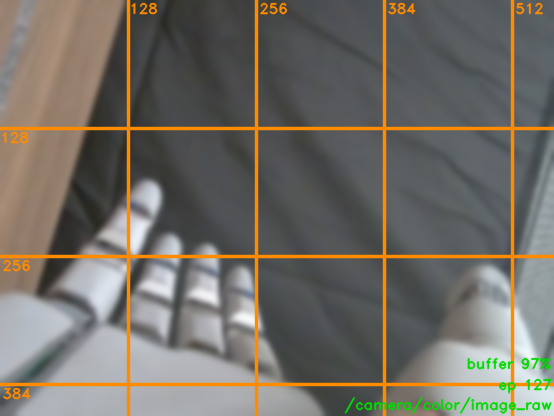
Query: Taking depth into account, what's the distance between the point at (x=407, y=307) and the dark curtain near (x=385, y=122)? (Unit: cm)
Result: around 31.8 centimeters
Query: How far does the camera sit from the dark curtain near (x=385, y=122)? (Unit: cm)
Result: around 73.2 centimeters
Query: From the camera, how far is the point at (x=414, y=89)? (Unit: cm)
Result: around 75.9 centimeters
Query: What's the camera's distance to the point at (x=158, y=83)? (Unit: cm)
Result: around 60.1 centimeters
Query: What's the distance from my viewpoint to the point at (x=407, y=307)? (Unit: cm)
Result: around 72.5 centimeters
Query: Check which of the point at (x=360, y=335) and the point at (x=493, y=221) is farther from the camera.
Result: the point at (x=493, y=221)
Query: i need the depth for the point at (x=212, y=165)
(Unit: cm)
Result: around 62.3 centimeters
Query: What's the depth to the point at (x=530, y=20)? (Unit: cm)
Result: around 87.3 centimeters
